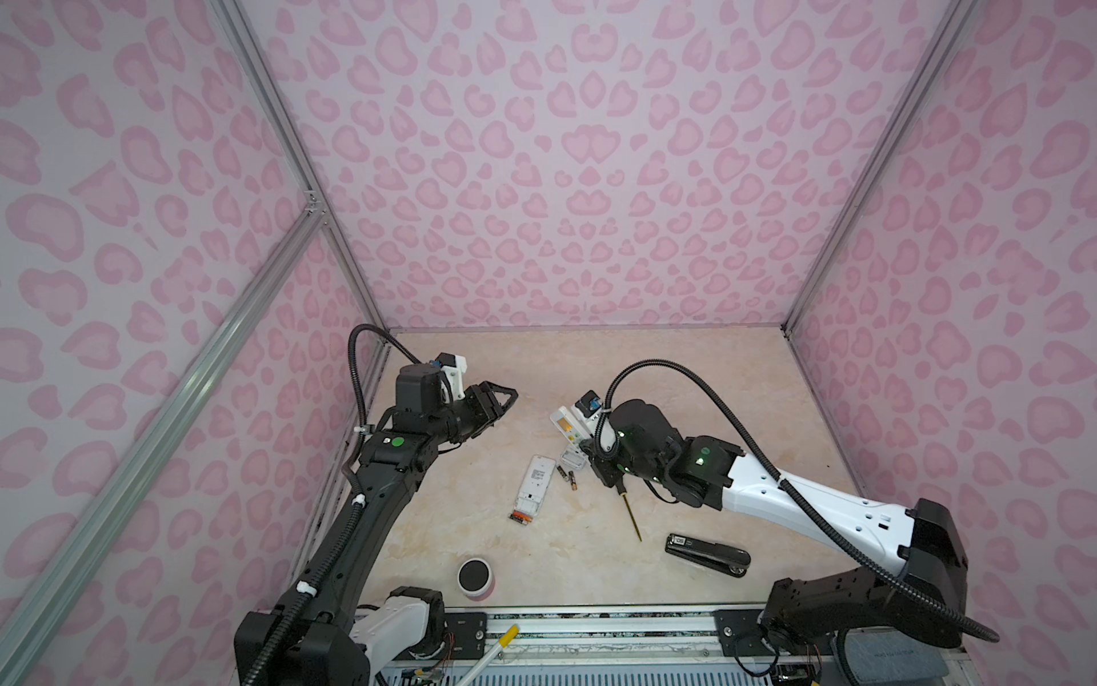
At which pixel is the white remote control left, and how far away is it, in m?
(538, 475), 0.927 m
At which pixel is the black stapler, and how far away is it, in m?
(733, 561), 0.794 m
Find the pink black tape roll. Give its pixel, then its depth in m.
(475, 578), 0.766 m
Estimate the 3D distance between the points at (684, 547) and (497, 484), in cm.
40.2
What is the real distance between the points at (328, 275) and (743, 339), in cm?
109.1
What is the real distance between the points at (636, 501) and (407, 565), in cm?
47.5
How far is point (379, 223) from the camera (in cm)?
100.4
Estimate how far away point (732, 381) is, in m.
1.121
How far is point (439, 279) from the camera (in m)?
1.131
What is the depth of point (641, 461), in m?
0.606
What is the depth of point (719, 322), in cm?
127.1
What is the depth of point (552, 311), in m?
1.222
